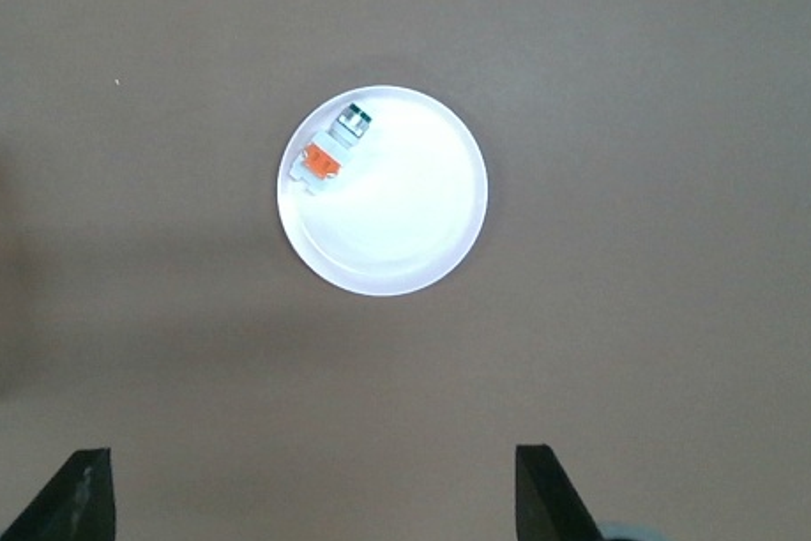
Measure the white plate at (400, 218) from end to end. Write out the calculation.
Actual span ≈ 18.5 cm
Endpoints: (308, 266), (456, 117)
Apparent span = √((456 − 308)² + (266 − 117)²) = 210 px
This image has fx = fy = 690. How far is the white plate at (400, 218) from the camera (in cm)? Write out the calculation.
Distance from the camera = focal length × actual span / apparent span = 690 × 18.5 / 210 = 60.8 cm
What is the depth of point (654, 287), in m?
0.62
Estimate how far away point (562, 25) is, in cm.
60.2
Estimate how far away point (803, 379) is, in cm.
62.5
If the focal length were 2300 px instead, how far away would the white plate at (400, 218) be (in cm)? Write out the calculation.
Distance from the camera = focal length × actual span / apparent span = 2300 × 18.5 / 210 = 202.6 cm
